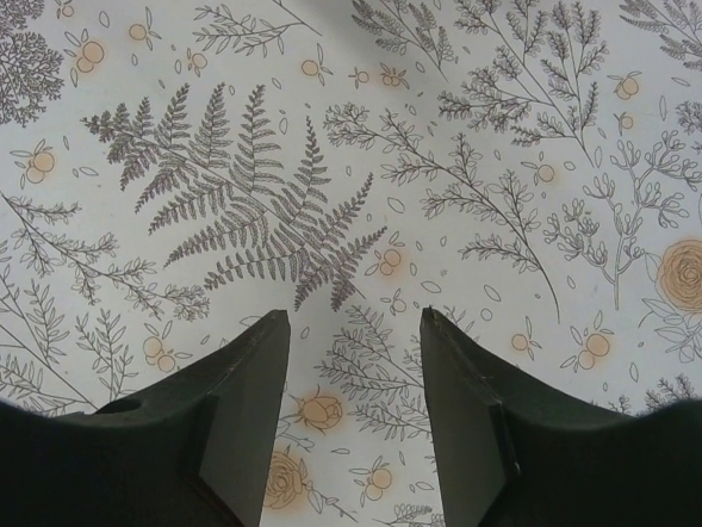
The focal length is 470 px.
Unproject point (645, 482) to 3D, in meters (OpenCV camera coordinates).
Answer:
(0.025, 0.018, 0.038)

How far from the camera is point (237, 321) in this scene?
0.230 m

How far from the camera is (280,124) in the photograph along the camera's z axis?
0.237m

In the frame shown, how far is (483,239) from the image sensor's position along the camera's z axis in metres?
0.240

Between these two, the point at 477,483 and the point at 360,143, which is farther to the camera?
the point at 360,143

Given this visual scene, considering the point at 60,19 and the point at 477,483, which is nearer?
the point at 477,483

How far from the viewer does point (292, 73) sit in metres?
0.239

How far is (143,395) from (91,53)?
0.219 m

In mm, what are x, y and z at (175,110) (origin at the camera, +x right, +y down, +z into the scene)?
(-88, -77, 234)

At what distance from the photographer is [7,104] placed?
229 mm

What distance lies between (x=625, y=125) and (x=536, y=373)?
0.464 feet

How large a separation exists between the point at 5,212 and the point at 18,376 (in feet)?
0.258

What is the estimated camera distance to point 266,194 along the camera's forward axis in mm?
235

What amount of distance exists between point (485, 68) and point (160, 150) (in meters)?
0.173

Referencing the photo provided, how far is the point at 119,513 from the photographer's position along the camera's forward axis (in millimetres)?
53

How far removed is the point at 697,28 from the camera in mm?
254

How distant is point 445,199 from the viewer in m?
0.240

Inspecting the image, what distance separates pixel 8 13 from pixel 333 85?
0.164 m

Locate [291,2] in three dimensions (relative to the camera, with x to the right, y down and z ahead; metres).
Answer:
(-0.031, -0.135, 0.241)

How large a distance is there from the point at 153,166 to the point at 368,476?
0.612ft

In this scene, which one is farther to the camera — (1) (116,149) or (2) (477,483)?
(1) (116,149)
